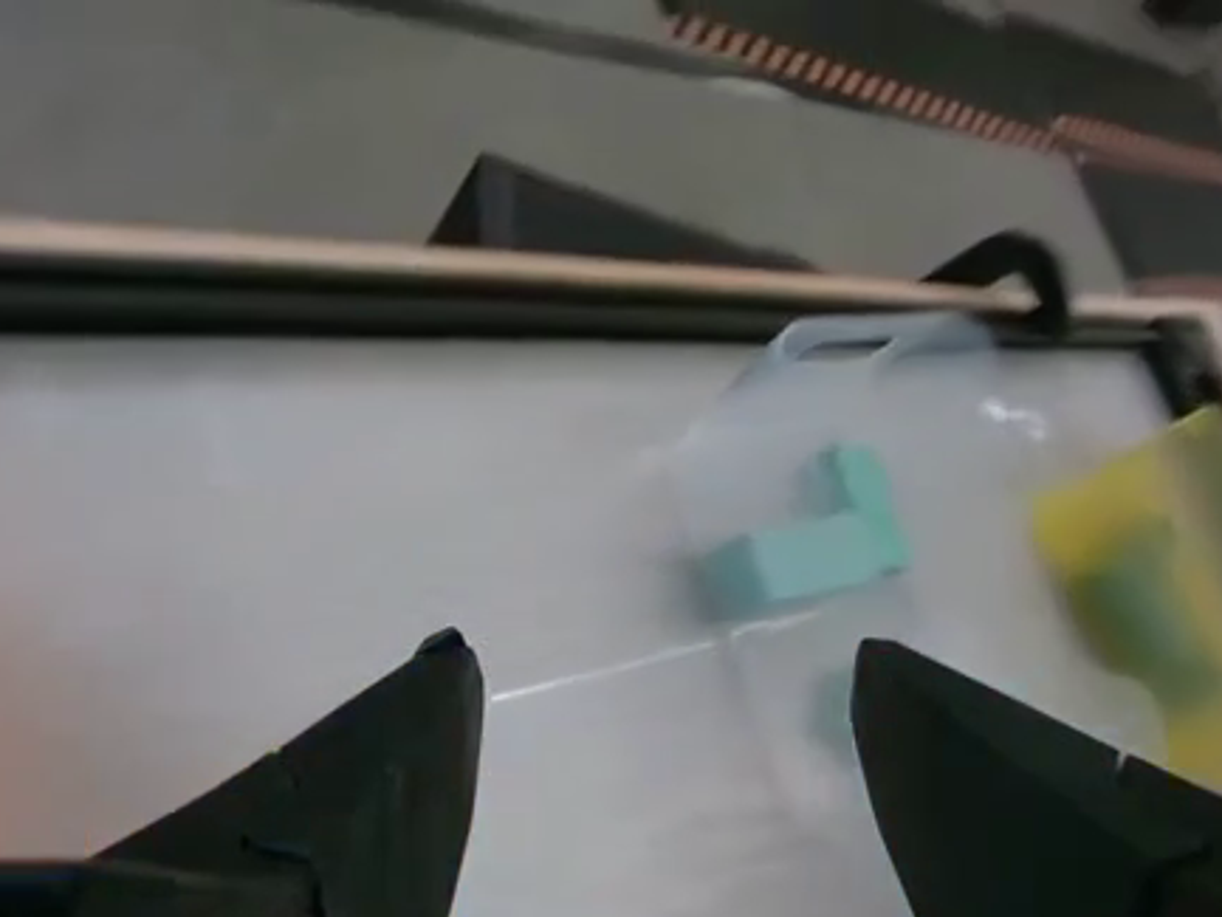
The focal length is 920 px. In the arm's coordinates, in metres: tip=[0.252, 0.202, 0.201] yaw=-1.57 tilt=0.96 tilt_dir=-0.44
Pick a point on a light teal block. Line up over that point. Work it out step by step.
Light teal block: at (811, 560)
Going straight down, the gripper lands at: (266, 858)
Gap right in the picture ≈ 0.178 m
Gap up in the picture ≈ 0.117 m
Picture right, in the arm's axes = (cos(yaw), sin(yaw)) = (cos(-1.57), sin(-1.57)) = (0.001, -1.000)
Picture up, in the arm's axes = (-sin(yaw), cos(yaw)) = (1.000, 0.001)
Move = gap right · picture right + gap up · picture up = 0.178 · (0.001, -1.000) + 0.117 · (1.000, 0.001) = (0.117, -0.178) m
New position = tip + move = (0.252, 0.202) + (0.117, -0.178) = (0.369, 0.024) m
Length of the move = √(0.117² + (-0.178)²) = 0.213 m
Lined up before moving (within 0.02 m)? 0.213 ≥ 0.02, so no
